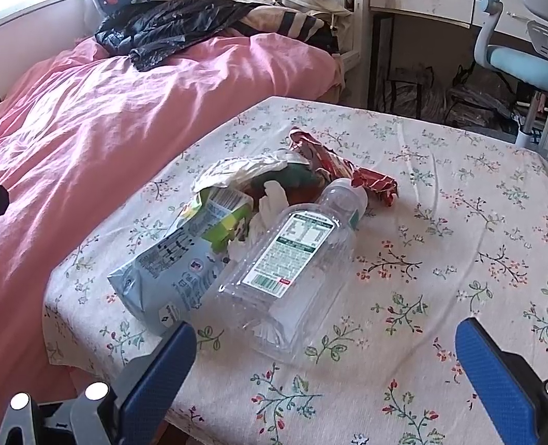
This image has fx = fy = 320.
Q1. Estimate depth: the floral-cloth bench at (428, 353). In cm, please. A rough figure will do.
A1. 18 centimetres.

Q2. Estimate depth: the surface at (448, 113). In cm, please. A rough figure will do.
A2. 130 centimetres.

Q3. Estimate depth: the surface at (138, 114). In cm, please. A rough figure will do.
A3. 44 centimetres.

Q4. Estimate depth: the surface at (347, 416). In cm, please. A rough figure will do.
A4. 16 centimetres.

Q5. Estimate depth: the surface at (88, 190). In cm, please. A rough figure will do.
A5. 33 centimetres.

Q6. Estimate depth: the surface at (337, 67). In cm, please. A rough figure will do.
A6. 78 centimetres.

